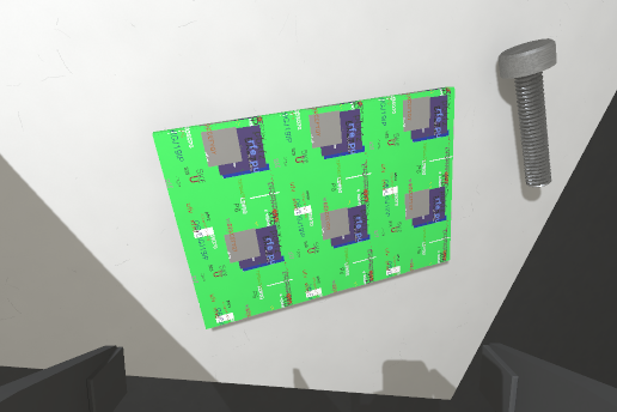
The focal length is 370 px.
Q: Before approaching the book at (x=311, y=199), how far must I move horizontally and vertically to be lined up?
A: right: 0.005m and up: 0.024m
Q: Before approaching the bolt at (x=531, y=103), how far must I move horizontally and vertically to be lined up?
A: right: 0.179m and up: 0.097m
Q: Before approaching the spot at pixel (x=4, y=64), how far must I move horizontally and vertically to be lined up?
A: left: 0.167m and up: 0.107m
